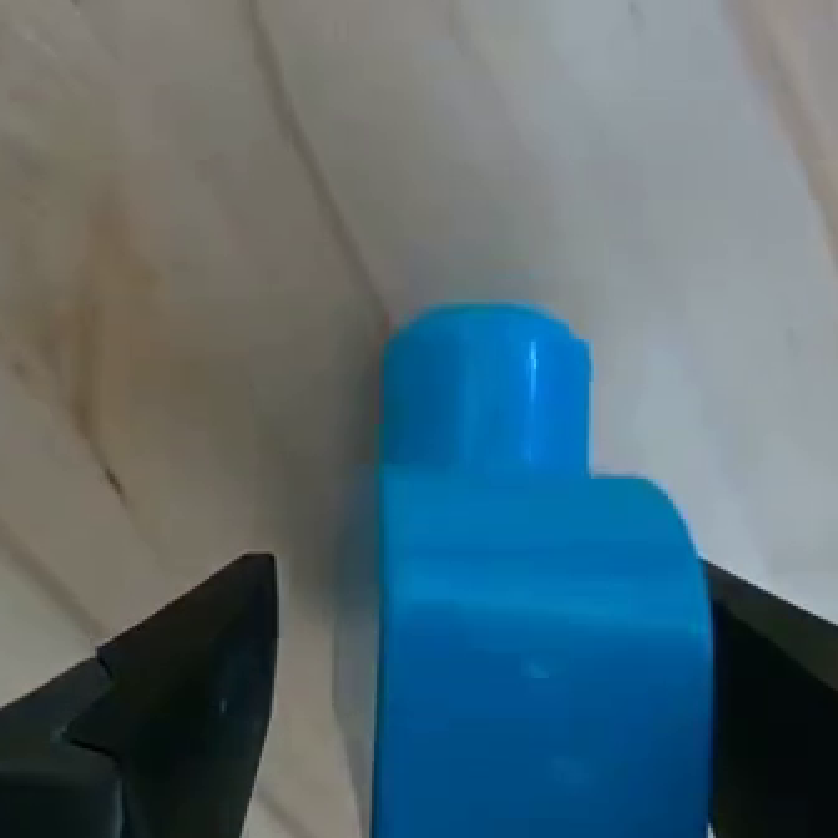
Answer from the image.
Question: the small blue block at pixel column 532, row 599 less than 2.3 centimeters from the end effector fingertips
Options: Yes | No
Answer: No

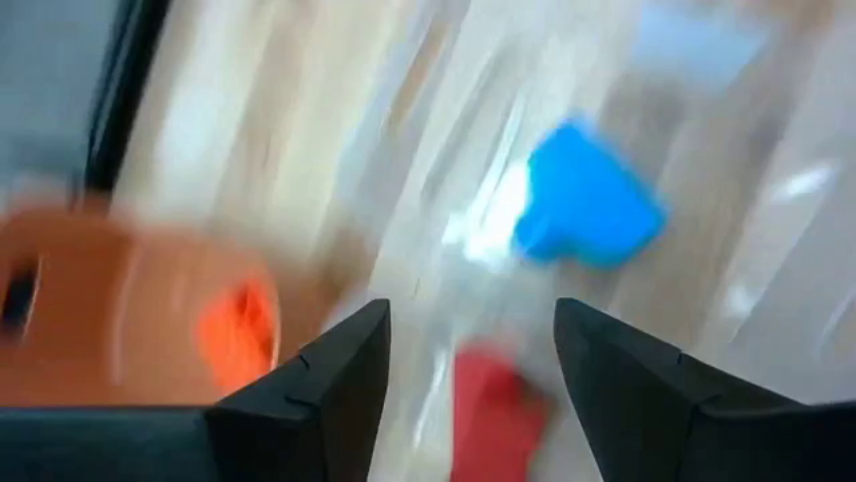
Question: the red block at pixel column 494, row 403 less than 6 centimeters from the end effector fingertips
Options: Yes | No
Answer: No

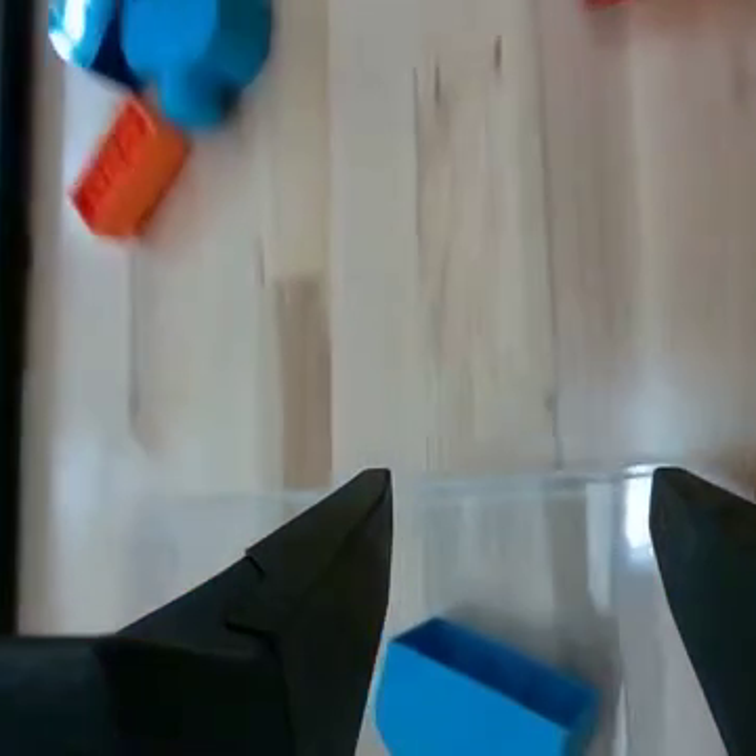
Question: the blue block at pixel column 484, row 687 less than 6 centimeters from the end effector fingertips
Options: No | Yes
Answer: No

